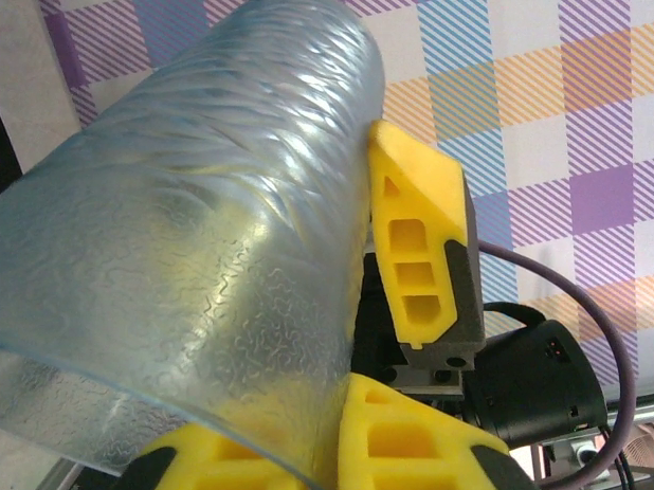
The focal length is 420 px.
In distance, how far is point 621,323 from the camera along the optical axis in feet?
2.133

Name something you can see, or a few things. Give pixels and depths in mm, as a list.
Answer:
- tumbler (196, 233): 61 mm

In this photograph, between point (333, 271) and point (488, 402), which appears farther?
point (488, 402)

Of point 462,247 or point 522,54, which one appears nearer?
point 462,247

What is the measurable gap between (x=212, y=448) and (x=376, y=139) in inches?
3.11

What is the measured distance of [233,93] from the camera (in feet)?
0.271

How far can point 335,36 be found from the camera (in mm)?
118

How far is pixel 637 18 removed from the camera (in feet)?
1.764

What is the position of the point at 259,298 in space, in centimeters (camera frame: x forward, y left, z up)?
(6.3, 1.0, -0.8)

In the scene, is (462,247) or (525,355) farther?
(525,355)

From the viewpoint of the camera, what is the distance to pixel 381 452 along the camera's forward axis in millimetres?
73

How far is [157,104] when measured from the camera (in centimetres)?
7.9

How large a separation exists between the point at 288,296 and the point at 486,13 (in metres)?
0.590

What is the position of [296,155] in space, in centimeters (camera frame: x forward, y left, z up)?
(8.0, 0.6, 1.7)

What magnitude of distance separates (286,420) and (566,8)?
0.652 metres

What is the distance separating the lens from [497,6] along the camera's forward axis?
52.7cm

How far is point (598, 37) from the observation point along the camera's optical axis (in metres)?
0.542

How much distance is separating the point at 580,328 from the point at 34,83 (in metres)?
0.775
